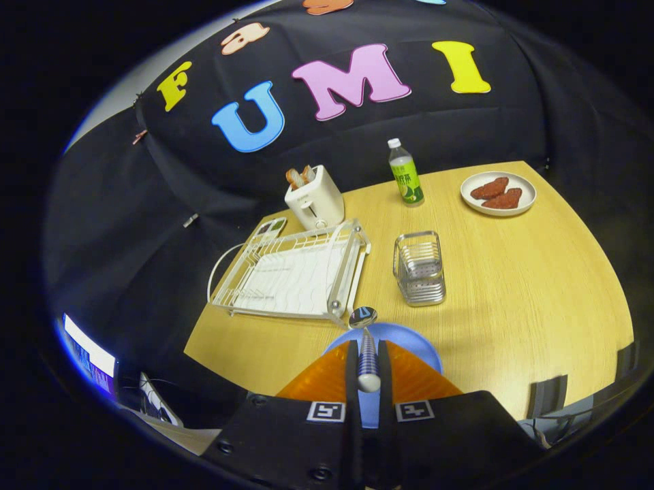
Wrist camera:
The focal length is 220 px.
Estimate the distance from the camera to pixel [251, 329].
[A] 251 millimeters
[B] 513 millimeters
=> B
Check whether the distance from the camera to pixel [492, 125] is below 1000 millimeters.
[A] No
[B] Yes
=> B
Which is at a greater distance from the camera, the white toaster at [315, 199] or the white plate at [498, 192]?
[A] the white plate
[B] the white toaster
=> B
Which is farther from the spot the photo was taken from, the wooden table at [541, 292] or the white dish rack at [293, 272]?
[A] the wooden table
[B] the white dish rack
=> B
Compute the depth difference, the green bottle at [406, 173] minus pixel [543, 256].
[A] 124 millimeters
[B] 237 millimeters
=> B
